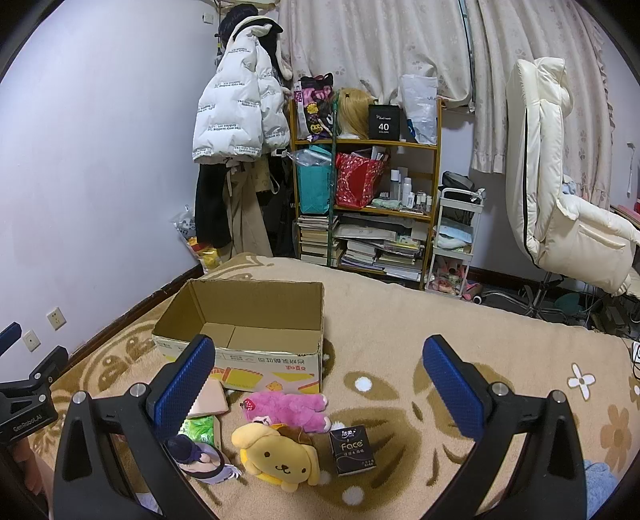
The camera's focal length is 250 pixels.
[INFO] point [300, 97] observed depth: 93 cm.
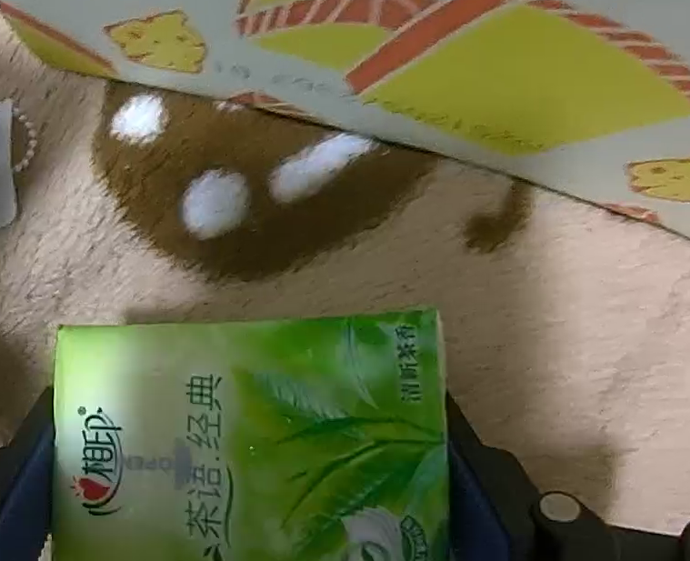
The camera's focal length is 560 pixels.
[INFO] point [5, 223] observed depth: 13 cm.
